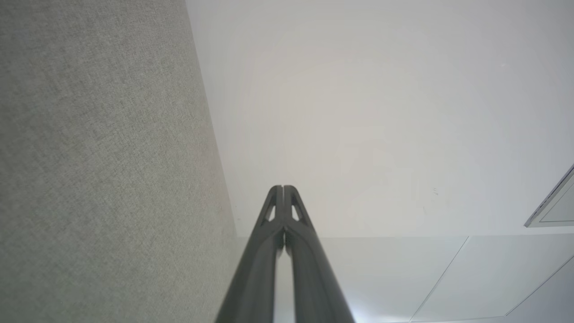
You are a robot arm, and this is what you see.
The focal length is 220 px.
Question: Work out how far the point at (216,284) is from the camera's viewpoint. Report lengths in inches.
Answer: 15in

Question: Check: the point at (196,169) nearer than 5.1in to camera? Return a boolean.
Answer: false

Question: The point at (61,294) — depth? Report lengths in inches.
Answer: 5in

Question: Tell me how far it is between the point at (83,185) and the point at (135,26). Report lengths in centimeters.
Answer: 15cm

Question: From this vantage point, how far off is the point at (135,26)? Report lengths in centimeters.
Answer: 19cm

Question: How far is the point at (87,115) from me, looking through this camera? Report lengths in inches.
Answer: 6in

